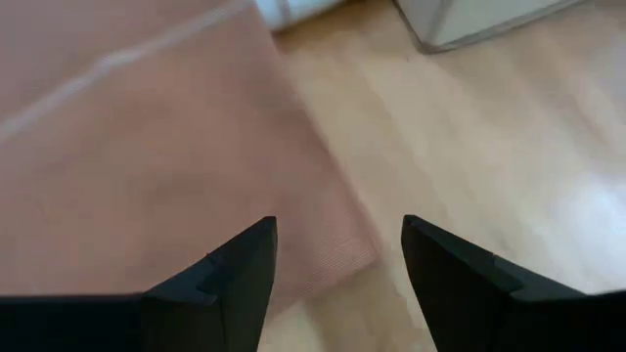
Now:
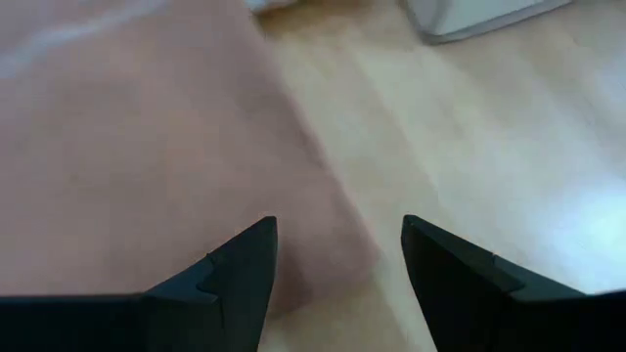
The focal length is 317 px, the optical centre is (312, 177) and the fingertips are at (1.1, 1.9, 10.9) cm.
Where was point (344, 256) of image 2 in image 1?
[352, 249]
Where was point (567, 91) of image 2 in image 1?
[558, 94]
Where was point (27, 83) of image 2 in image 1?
[86, 98]
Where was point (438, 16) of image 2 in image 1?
[434, 28]
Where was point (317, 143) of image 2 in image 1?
[327, 144]
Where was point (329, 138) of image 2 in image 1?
[337, 140]
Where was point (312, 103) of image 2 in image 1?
[322, 109]
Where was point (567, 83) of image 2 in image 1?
[558, 87]
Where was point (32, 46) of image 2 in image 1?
[91, 70]
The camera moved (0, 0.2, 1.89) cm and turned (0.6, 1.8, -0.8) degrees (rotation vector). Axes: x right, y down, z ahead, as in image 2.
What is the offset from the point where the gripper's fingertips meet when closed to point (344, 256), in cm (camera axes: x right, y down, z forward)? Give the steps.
Match in image 1: (352, 249)
Lens distortion: small
Corrected for the turn = (352, 249) rotated by (-0.6, -1.8, 0.8) degrees = (341, 253)
Shift in x = 341 − 344 = -3 px, too small to triangulate
Depth by eye ≈ 13.3 cm
Right of the camera = (x − centre x) × depth / focal length = (344 − 312) × 13.3 / 317 = 1.3 cm
Down from the camera = (y − centre y) × depth / focal length = (256 − 177) × 13.3 / 317 = 3.3 cm
Offset = (right, down, depth) − fingertips = (1.3, 3.3, 13.3) − (1.1, 1.9, 10.9) = (0.2, 1.4, 2.4) cm
Between the fingers? no
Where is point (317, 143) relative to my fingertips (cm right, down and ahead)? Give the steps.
Match in image 1: (327, 144)
Lens distortion: small
Corrected for the turn = (327, 144) rotated by (-0.6, -1.8, 0.8) degrees = (317, 148)
Shift in y = 148 − 143 = 5 px, too small to triangulate
Depth by eye ≈ 15.1 cm
Right of the camera = (x − centre x) × depth / focal length = (317 − 312) × 15.1 / 317 = 0.2 cm
Down from the camera = (y − centre y) × depth / focal length = (143 − 177) × 15.1 / 317 = -1.6 cm
Offset = (right, down, depth) − fingertips = (0.2, -1.6, 15.1) − (1.1, 1.9, 10.9) = (-0.9, -3.5, 4.2) cm
Between the fingers? no
